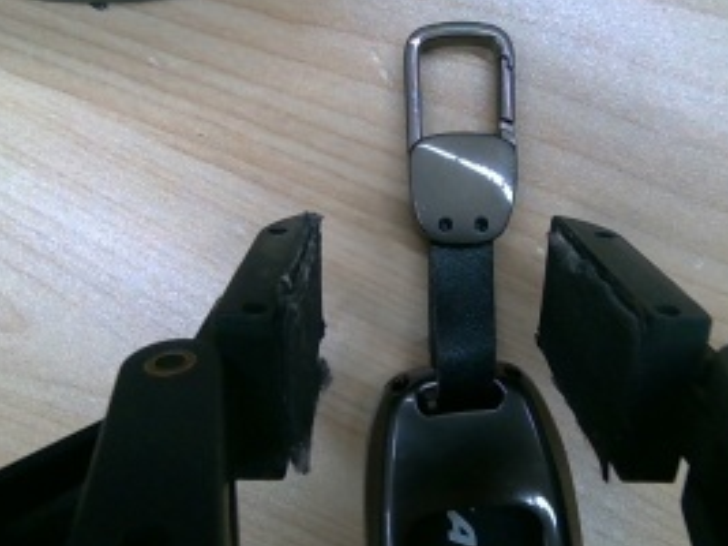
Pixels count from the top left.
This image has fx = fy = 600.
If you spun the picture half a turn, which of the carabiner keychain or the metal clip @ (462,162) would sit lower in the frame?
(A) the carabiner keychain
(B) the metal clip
B
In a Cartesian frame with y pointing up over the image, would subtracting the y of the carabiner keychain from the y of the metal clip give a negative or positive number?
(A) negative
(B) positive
B
